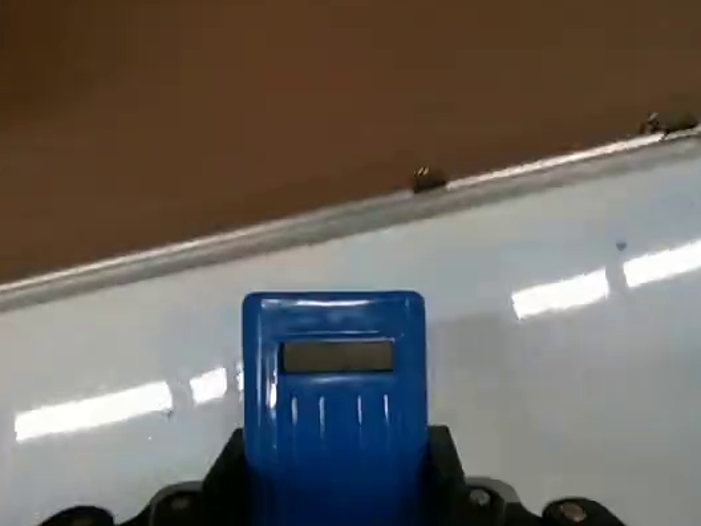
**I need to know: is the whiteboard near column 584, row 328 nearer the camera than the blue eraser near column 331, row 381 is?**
No.

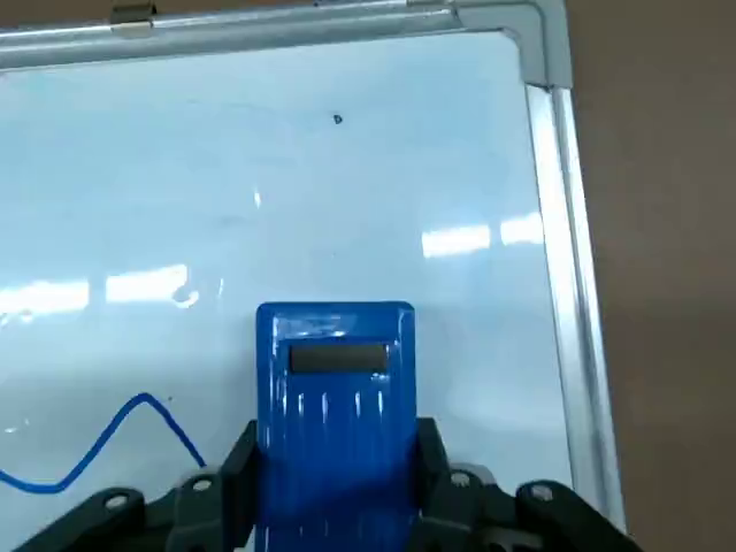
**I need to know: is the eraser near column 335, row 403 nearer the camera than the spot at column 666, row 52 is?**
Yes.

